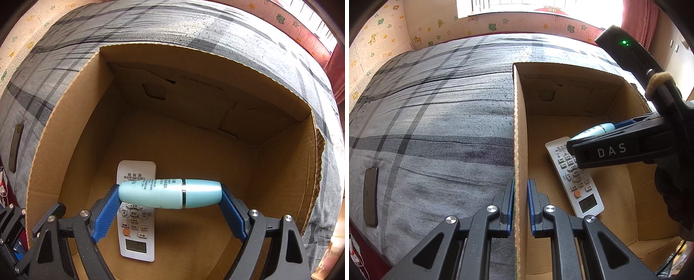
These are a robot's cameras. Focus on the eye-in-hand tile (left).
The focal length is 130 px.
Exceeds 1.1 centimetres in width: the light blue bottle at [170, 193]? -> Yes
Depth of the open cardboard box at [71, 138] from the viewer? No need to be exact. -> 10 centimetres
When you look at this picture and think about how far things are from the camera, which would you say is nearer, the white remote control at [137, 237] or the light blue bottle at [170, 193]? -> The light blue bottle
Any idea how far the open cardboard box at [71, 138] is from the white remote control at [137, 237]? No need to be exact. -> 13 centimetres
